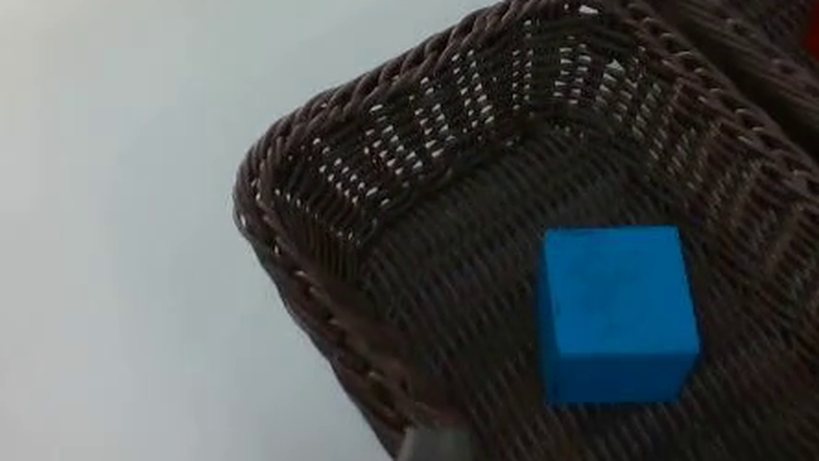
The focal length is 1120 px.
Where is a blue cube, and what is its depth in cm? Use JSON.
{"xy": [620, 340], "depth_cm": 38.5}
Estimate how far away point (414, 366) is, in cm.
43.1
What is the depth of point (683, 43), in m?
0.455
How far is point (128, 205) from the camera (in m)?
0.496
